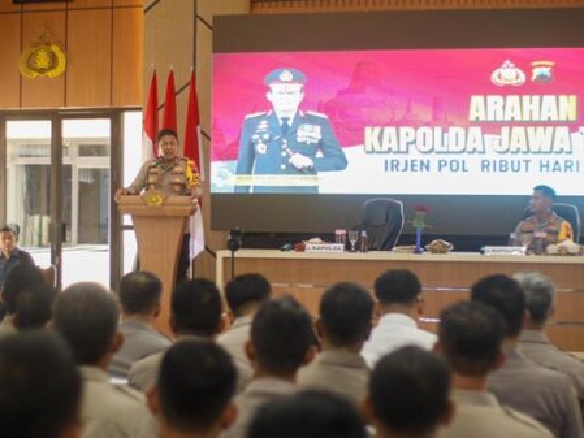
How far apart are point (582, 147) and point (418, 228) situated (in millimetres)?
1920

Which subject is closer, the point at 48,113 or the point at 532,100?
the point at 532,100

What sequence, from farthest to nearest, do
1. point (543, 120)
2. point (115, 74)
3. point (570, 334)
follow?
point (115, 74), point (543, 120), point (570, 334)

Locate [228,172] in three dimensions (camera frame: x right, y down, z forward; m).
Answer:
(-0.58, -0.42, 8.50)

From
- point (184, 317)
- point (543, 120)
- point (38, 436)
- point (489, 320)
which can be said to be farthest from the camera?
point (543, 120)

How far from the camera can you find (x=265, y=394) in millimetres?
2191

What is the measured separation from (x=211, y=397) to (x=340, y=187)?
6.69m

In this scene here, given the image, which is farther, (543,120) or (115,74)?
(115,74)

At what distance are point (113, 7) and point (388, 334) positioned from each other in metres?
7.29

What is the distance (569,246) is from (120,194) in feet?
10.2

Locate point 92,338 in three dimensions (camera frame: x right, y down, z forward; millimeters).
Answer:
(-493, 297, 2328)

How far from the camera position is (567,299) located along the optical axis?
6.66 metres

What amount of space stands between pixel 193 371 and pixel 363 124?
6.71 meters

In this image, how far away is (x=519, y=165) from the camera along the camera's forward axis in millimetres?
8032

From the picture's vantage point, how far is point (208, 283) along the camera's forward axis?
3.04 metres

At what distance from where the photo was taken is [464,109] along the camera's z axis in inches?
320

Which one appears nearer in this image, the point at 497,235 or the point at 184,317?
the point at 184,317

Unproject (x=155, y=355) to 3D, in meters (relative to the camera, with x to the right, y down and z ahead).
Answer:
(-0.40, 0.40, 2.76)

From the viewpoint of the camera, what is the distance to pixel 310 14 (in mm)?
8504

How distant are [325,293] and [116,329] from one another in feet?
2.25

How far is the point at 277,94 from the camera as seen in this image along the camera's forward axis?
27.4 ft

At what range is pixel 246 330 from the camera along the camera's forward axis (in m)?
3.22

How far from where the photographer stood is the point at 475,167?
8120 millimetres
